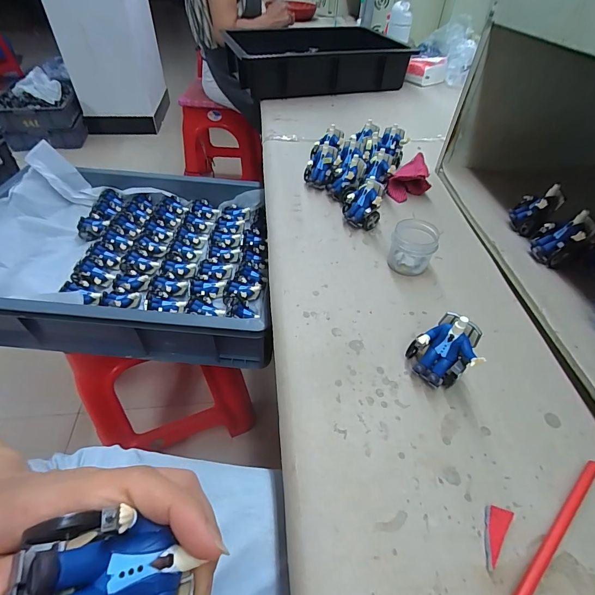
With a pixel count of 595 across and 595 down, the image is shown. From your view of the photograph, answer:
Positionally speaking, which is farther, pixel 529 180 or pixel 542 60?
pixel 529 180

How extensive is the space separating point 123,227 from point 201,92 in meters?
1.29

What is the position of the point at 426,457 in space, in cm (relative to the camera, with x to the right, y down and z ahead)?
(10.1, 12.6, 27.4)

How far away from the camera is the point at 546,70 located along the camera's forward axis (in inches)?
20.13

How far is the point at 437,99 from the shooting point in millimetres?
953

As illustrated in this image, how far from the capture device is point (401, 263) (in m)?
0.42

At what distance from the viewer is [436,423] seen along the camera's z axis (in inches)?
11.61

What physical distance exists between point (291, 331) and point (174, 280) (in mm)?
362

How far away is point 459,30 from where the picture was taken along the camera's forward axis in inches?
44.99

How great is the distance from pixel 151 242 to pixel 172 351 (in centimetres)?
24.4

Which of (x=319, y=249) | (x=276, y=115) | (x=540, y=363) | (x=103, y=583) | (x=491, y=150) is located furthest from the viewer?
(x=276, y=115)

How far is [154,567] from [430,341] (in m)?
0.26

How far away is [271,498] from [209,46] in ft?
5.75

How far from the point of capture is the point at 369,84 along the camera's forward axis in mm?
923

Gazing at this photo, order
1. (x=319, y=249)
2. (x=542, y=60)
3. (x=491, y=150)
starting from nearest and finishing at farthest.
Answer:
(x=319, y=249), (x=542, y=60), (x=491, y=150)

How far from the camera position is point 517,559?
23.2cm

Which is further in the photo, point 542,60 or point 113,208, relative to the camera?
point 113,208

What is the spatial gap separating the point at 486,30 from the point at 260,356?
1.853 ft

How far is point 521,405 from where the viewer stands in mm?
311

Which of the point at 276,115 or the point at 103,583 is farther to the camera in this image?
the point at 276,115

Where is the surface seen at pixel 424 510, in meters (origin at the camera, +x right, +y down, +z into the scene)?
(0.090, 0.152, 0.249)

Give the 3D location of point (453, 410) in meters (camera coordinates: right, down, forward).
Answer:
(0.135, 0.098, 0.304)

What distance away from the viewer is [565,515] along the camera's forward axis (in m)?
0.25
